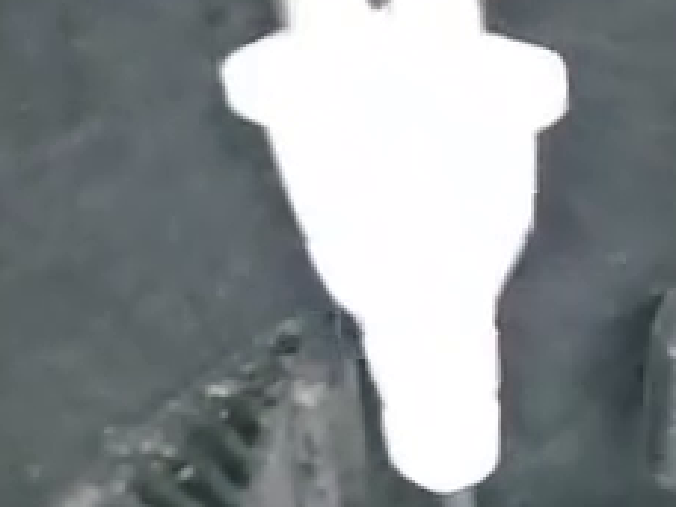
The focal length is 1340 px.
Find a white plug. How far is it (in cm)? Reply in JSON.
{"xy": [404, 152], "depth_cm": 10.2}
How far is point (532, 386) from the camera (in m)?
0.121
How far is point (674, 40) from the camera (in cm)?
11.1
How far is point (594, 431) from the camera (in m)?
0.123
